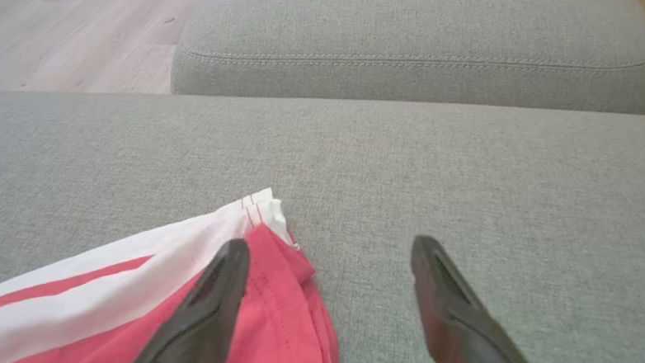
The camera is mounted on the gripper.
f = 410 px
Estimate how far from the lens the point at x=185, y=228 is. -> 19.8 cm.
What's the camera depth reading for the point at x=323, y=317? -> 16.3 cm.
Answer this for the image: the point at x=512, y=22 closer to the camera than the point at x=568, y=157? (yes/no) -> No.
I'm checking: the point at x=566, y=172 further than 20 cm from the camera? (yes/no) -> Yes.
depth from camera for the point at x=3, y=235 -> 22.2 cm.
